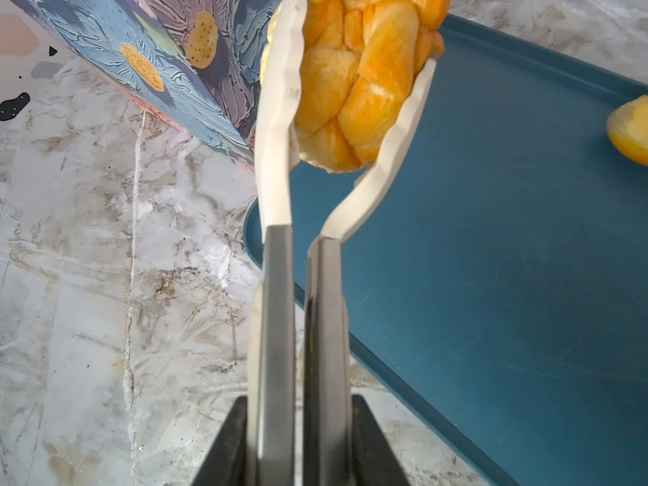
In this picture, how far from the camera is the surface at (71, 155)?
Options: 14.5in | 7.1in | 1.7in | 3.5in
14.5in
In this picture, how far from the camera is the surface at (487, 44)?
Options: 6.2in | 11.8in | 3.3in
11.8in
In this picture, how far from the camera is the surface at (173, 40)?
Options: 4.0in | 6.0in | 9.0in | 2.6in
6.0in
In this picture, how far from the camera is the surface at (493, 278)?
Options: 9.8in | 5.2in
9.8in
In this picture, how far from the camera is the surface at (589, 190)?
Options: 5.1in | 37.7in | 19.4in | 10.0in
10.0in
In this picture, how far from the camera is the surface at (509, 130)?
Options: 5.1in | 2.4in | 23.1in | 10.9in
10.9in
